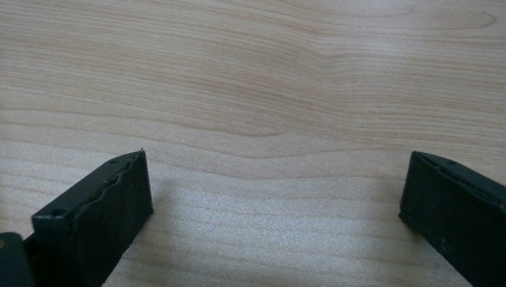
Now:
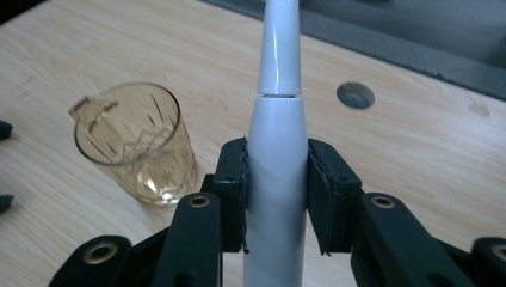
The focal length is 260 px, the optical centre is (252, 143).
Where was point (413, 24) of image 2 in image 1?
out of view
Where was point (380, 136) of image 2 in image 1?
out of view
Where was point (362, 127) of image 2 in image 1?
out of view
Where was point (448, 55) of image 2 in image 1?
out of view
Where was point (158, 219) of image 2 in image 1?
out of view
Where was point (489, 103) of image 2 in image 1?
out of view
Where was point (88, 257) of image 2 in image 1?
on the gripper
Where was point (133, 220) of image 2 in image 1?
out of view
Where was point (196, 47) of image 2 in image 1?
out of view
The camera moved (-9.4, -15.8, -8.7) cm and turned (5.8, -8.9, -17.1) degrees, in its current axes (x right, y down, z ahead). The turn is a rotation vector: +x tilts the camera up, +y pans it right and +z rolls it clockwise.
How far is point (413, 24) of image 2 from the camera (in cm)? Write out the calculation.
Match in image 1: out of view, so can't triangulate
Estimated depth ≈ 146.2 cm
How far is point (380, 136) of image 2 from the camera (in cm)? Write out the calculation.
Match in image 1: out of view, so can't triangulate
Estimated depth ≈ 30.9 cm
